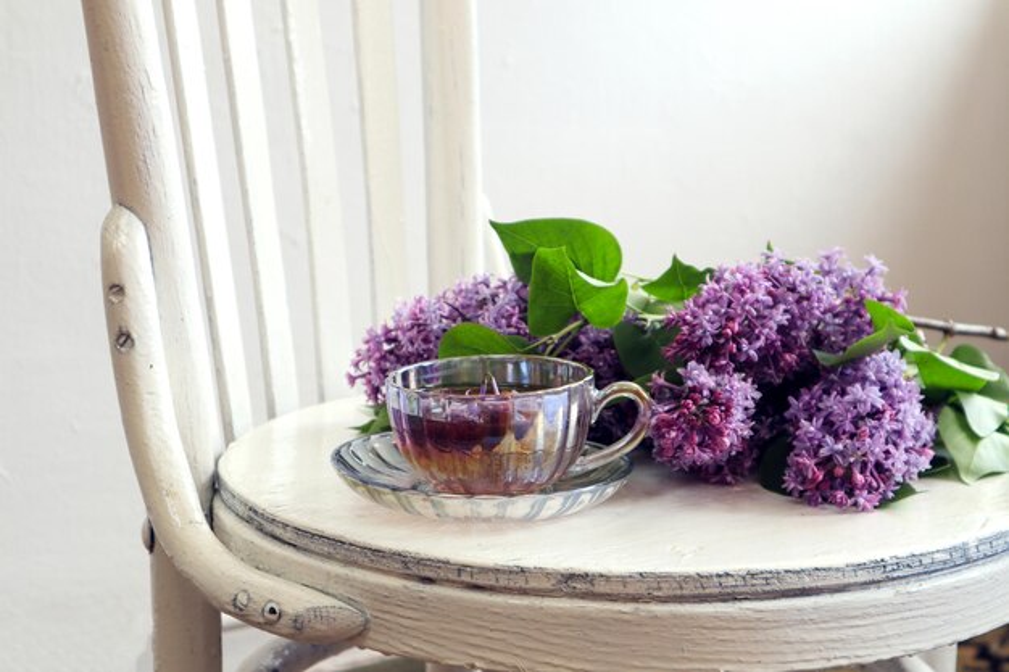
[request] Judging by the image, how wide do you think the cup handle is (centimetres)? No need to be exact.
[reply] 3 cm
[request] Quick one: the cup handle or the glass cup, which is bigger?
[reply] The glass cup
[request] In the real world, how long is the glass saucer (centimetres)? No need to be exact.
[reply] 13 cm
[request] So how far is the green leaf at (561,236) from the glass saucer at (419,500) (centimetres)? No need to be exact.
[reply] 17 cm
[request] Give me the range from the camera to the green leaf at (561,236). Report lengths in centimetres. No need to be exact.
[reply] 90 cm
